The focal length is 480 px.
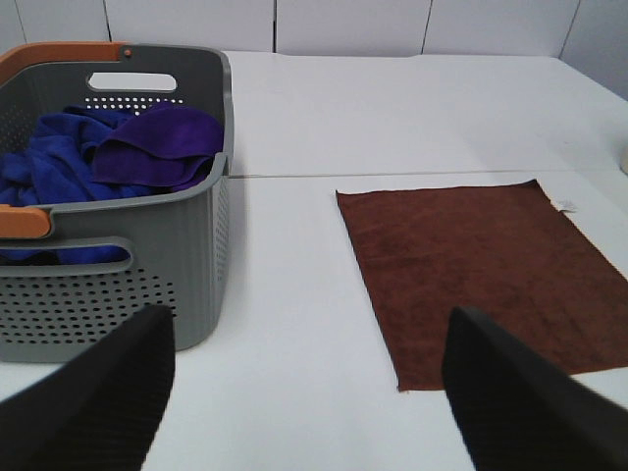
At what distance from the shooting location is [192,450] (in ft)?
1.328

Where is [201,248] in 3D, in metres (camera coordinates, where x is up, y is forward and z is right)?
(-0.029, 0.406, -0.093)

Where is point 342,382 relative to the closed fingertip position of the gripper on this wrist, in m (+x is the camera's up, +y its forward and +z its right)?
(-0.130, 0.346, 0.030)

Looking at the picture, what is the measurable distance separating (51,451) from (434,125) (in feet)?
2.991

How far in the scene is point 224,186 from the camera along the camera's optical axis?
0.487 meters

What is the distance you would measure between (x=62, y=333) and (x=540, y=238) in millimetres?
580

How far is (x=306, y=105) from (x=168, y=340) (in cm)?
86.9

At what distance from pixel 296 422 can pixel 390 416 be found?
0.085 meters

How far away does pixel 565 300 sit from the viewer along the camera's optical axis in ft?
1.880

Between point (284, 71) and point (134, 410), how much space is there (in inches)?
41.23

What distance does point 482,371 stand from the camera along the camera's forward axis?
0.100 m

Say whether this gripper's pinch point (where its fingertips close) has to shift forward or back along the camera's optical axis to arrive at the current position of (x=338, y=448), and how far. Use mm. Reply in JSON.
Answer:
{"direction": "forward", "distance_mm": 294}

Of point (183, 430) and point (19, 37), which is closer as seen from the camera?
point (183, 430)

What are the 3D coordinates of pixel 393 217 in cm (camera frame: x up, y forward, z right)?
(-0.5, 67.6, 11.4)

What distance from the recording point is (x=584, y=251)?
0.647 meters

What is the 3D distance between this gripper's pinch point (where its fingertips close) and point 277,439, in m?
0.339

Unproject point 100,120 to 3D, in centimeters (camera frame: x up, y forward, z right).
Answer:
(11.4, 59.1, -25.6)

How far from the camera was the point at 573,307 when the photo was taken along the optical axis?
1.855 ft

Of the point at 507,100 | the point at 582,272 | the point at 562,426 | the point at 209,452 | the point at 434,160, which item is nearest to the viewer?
the point at 562,426

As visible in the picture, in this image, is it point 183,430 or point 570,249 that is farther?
point 570,249

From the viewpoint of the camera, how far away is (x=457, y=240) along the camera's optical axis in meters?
0.644

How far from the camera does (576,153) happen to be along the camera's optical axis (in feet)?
2.821

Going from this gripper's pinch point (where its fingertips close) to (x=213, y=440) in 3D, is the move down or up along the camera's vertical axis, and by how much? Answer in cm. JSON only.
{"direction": "down", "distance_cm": 16.0}

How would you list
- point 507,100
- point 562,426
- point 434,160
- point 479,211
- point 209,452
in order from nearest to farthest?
point 562,426, point 209,452, point 479,211, point 434,160, point 507,100

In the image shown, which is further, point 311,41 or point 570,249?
point 311,41

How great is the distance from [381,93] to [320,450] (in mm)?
767

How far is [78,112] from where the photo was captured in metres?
0.599
